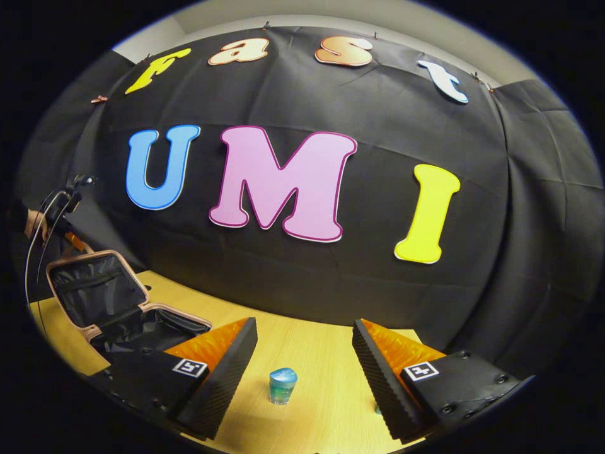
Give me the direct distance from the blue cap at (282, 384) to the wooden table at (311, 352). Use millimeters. The blue cap at (282, 384) and the wooden table at (311, 352) sit about 255 mm from each other.
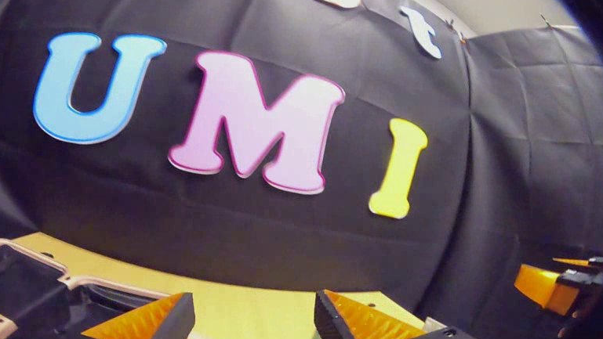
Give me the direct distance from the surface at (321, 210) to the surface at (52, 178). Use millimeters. The surface at (321, 210) and the surface at (52, 178) sit about 662 mm from each other.
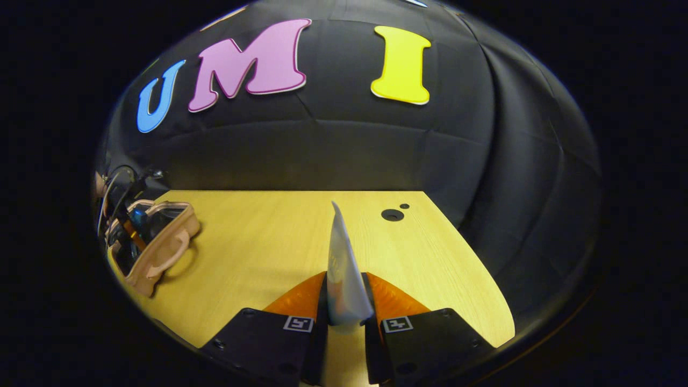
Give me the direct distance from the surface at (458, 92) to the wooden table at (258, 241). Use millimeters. The surface at (458, 92) and the wooden table at (258, 241) sit about 682 mm from each other.
